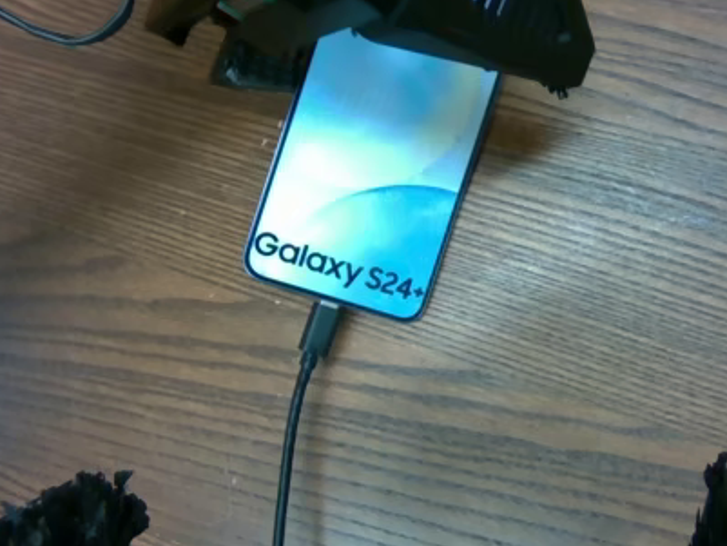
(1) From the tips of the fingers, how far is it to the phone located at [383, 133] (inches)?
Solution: 6.8
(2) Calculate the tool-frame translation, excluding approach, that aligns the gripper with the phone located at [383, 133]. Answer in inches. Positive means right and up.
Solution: (-0.6, 1.2)
